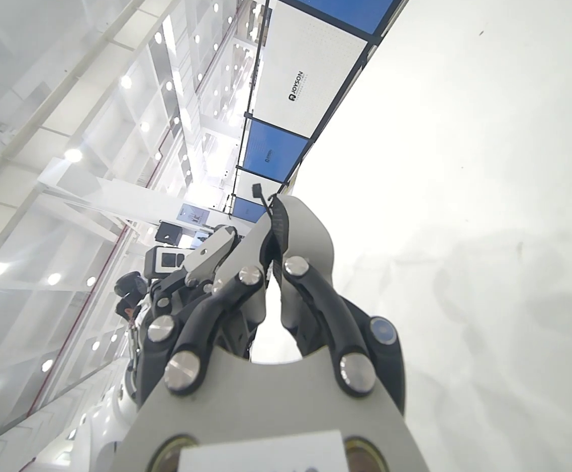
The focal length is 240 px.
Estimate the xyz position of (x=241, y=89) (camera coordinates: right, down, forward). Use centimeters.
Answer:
(-123.5, -426.2, 613.8)

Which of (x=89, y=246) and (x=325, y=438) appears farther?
(x=89, y=246)

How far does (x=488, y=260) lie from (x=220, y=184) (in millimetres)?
6527

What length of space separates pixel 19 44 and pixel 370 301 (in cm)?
589.4

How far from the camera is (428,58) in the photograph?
0.225m

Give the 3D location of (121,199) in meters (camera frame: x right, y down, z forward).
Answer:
(-3.483, -0.807, 4.628)

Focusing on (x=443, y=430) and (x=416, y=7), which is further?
(x=416, y=7)

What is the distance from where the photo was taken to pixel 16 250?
381.7 cm

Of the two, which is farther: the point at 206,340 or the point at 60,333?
the point at 60,333

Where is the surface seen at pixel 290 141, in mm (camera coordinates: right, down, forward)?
(92, -1383, 3165)

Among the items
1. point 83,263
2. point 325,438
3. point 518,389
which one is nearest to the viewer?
point 325,438

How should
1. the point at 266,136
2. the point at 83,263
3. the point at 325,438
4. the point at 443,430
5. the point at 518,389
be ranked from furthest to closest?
1. the point at 83,263
2. the point at 266,136
3. the point at 443,430
4. the point at 518,389
5. the point at 325,438

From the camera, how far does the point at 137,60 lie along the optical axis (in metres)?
4.601

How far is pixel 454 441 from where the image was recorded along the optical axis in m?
0.123

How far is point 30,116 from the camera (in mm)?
3541

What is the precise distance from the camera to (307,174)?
1.958 ft

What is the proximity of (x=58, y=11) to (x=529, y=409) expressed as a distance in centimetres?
635.8

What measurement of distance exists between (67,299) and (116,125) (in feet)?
13.927

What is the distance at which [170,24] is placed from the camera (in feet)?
14.837

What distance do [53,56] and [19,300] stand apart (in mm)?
4502

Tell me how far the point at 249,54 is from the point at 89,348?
9283 mm

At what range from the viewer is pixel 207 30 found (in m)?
5.628

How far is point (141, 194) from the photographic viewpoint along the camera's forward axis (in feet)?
15.646
